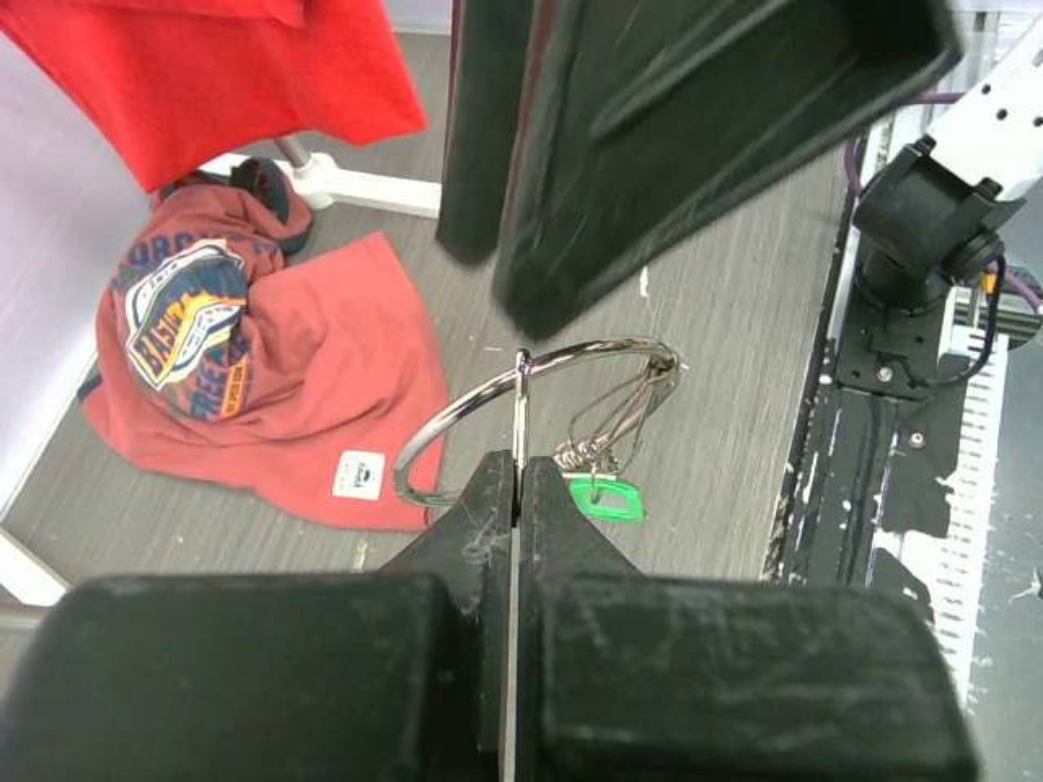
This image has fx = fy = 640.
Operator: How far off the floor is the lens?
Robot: It's 508 mm up.
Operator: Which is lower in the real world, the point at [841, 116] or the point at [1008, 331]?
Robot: The point at [1008, 331] is lower.
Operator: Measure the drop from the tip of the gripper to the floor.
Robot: The drop is 367 mm.
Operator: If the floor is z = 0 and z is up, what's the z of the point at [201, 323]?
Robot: It's 82 mm up.
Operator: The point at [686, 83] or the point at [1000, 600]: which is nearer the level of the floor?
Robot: It's the point at [1000, 600].
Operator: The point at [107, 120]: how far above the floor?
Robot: It's 176 mm up.
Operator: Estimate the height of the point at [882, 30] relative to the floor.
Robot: It's 427 mm up.
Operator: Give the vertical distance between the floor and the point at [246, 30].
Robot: Its height is 215 mm.
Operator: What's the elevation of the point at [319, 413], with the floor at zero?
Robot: It's 23 mm up.
